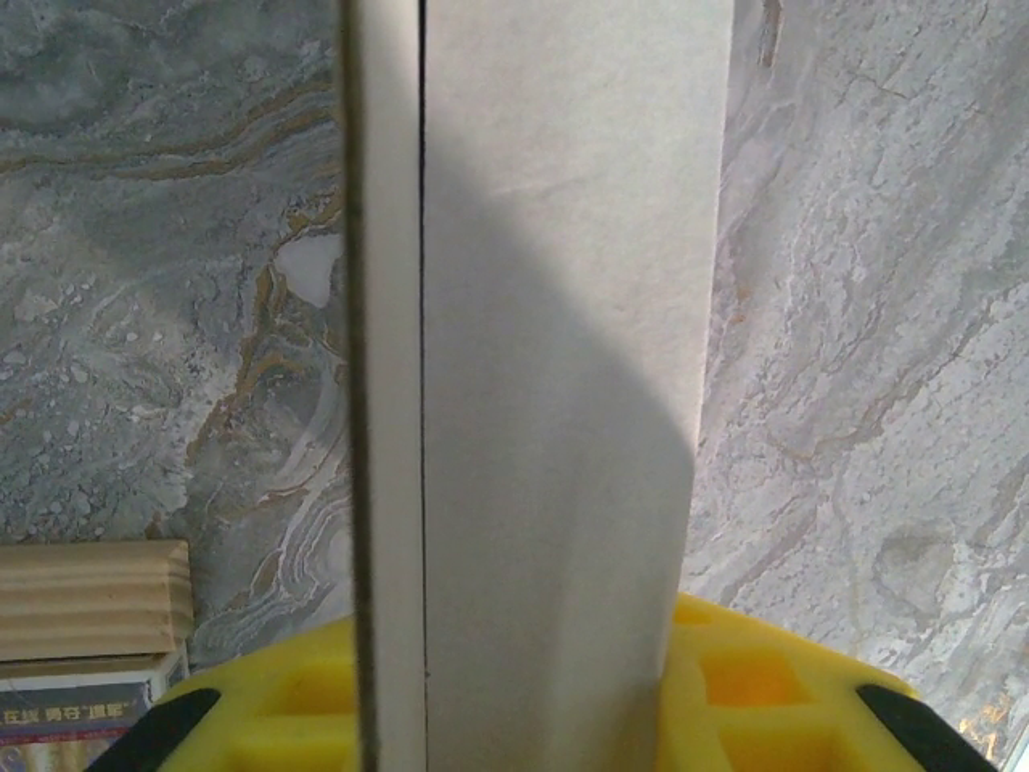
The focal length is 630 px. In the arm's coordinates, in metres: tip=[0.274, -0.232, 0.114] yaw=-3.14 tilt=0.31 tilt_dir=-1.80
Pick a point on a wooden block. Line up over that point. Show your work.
Wooden block: at (73, 599)
Going straight down, the gripper lands at: (531, 624)
Error right in the picture ≈ -0.120 m
Error up in the picture ≈ -0.034 m (as if seen from straight overhead; perspective puts the point's pixel above the landing spot)
Picture right, in the arm's axes = (cos(yaw), sin(yaw)) = (cos(-3.14), sin(-3.14)) = (-1.000, -0.002)
Picture up, in the arm's axes = (-sin(yaw), cos(yaw)) = (0.002, -1.000)
Move = error right × picture right + error up × picture up = -0.120 × (-1.000, -0.002) + (-0.034) × (0.002, -1.000) = (0.120, 0.034) m
New position = tip + move = (0.274, -0.232) + (0.120, 0.034) = (0.394, -0.198) m
Length of the move = √(0.120² + 0.034²) = 0.125 m
Lined up before moving (within 0.02 m)? 0.125 ≥ 0.02, so no
